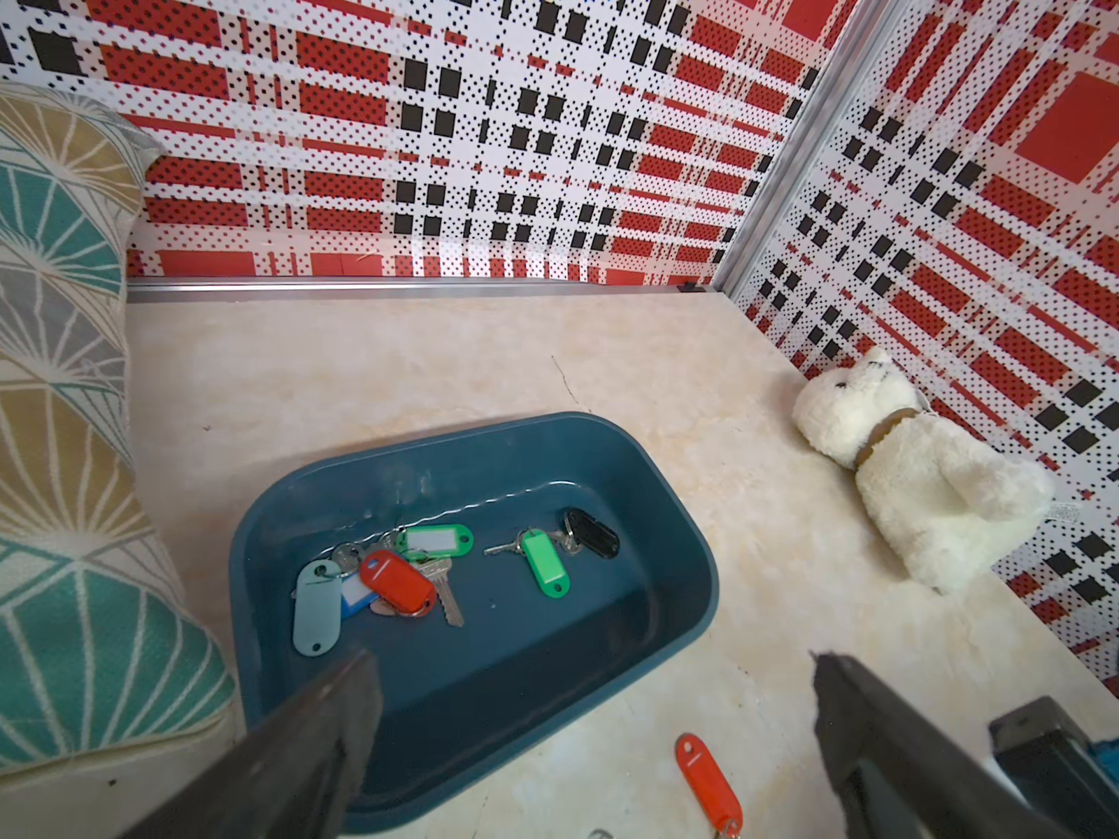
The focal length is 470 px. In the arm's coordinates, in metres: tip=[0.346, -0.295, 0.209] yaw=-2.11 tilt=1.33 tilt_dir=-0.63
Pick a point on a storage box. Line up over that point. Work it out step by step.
Storage box: pixel (530, 669)
Spot straight below the gripper: below the picture
Gap right in the picture ≈ 0.029 m
Gap up in the picture ≈ 0.079 m
Picture right, in the arm's axes = (cos(yaw), sin(yaw)) = (cos(-2.11), sin(-2.11)) = (-0.513, -0.858)
Picture up, in the arm's axes = (-sin(yaw), cos(yaw)) = (0.858, -0.513)
Move = gap right × picture right + gap up × picture up = 0.029 × (-0.513, -0.858) + 0.079 × (0.858, -0.513) = (0.053, -0.065) m
Goal = tip + move = (0.346, -0.295) + (0.053, -0.065) = (0.399, -0.360) m
Distance to move = √(0.053² + (-0.065)²) = 0.084 m
Lined up already (within 0.02 m)? 0.084 ≥ 0.02, so no
